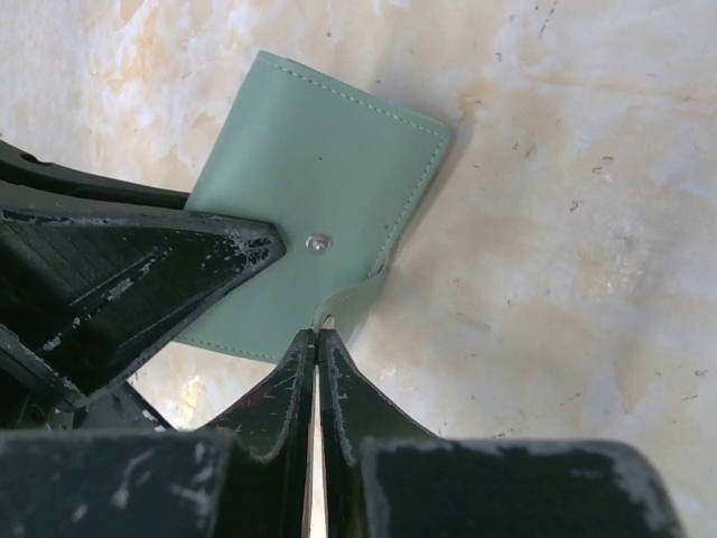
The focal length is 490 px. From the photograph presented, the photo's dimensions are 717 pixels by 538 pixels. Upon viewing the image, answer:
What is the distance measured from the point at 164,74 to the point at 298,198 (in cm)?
18.3

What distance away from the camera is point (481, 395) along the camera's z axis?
167mm

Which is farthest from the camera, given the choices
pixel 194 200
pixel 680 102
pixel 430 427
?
pixel 430 427

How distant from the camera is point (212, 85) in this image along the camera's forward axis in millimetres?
254

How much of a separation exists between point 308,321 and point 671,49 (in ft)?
0.447

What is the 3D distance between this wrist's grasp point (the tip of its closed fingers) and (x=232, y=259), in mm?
38

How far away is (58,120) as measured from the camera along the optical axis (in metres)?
0.380

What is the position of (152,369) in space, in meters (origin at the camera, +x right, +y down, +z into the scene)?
(-0.130, 0.063, 0.298)

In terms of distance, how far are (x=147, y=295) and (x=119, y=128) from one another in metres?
0.219

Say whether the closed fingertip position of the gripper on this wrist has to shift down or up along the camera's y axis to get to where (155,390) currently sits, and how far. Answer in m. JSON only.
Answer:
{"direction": "down", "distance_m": 0.055}

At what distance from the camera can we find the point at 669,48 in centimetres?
13.3

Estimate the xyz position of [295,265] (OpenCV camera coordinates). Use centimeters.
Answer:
(-2.2, -0.1, 16.9)

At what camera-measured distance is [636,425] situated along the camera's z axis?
0.140 meters

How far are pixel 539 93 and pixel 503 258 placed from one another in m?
0.053

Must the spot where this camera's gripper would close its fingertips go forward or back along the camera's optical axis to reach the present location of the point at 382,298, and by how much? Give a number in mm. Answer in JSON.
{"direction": "forward", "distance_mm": 43}

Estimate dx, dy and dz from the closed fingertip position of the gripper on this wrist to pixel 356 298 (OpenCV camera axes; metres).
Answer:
(0.011, -0.011, 0.029)

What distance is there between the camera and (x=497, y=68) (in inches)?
6.36

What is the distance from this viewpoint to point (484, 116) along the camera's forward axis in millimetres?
165

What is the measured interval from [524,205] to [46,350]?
0.151 meters

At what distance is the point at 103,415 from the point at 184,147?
0.193 m

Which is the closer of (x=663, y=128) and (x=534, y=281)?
(x=663, y=128)

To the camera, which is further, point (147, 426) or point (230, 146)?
point (147, 426)

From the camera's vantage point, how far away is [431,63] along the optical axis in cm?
17.6

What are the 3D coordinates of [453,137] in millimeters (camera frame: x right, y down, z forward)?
(33, -46, 172)

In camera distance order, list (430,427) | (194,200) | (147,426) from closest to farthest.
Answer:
(194,200) < (430,427) < (147,426)

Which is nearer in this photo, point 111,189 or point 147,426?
point 111,189

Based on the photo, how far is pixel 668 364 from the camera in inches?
5.31
